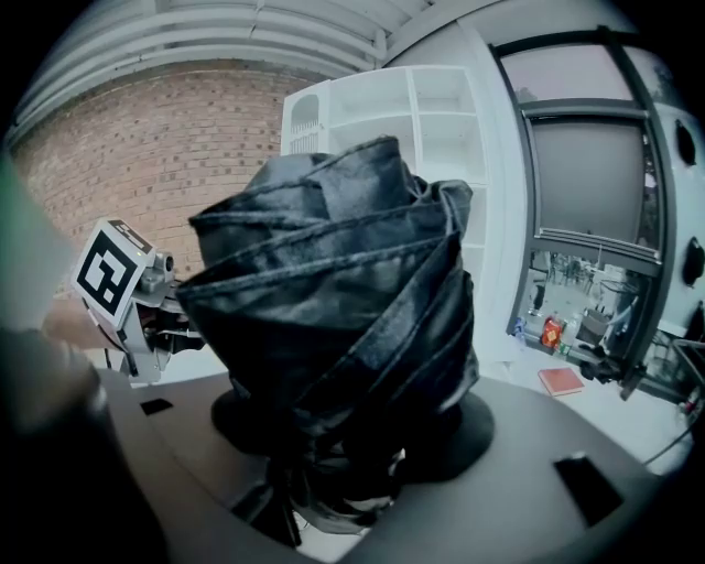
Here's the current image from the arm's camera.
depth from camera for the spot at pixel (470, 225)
679 millimetres
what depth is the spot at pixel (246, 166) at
830 millimetres
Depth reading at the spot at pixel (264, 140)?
837 millimetres
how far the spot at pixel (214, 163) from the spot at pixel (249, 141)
266 millimetres
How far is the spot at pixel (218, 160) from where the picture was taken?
725 millimetres
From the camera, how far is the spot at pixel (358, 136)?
695 millimetres
